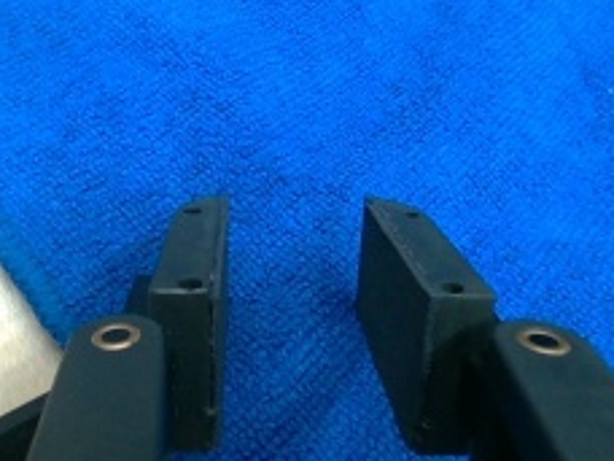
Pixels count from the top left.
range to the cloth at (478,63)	15.8 cm
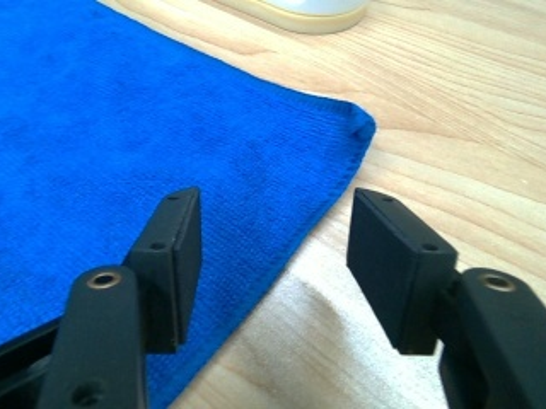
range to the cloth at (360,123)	15.9 cm
